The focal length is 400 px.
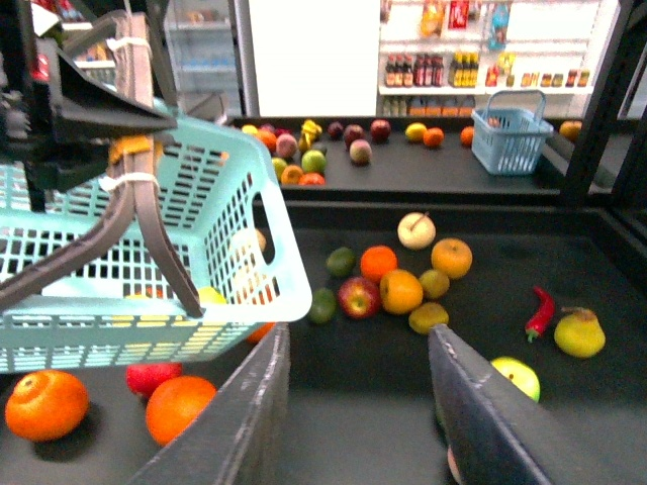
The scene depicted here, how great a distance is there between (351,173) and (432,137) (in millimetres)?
421

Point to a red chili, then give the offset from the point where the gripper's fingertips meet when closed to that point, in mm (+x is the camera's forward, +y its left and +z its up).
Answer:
(541,312), offset (647, -399, -99)

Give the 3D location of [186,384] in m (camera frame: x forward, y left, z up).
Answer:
(0.544, 0.186, -0.186)

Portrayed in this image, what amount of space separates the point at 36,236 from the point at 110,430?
29.2cm

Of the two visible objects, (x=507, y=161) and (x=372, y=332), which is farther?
(x=507, y=161)

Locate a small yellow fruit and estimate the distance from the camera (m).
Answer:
(210, 295), 0.522 m

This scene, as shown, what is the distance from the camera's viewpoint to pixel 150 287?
56.7 cm

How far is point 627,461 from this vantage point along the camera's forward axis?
1.750 feet

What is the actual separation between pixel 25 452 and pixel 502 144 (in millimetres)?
1386

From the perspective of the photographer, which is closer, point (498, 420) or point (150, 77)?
point (498, 420)

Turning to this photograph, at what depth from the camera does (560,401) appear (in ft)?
1.999

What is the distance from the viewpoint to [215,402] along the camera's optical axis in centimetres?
7.1

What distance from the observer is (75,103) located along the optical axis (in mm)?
241

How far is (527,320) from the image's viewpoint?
0.755 m

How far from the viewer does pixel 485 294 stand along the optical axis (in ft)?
2.693

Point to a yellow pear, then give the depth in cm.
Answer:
(578, 334), 65.8 cm

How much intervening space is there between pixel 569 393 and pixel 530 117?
43.90 inches

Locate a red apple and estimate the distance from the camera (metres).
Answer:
(356, 297), 0.734 metres

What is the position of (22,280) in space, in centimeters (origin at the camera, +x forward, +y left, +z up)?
(24.1, 18.2, -2.0)

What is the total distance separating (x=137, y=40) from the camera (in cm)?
32.2

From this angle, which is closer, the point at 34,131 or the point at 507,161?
the point at 34,131
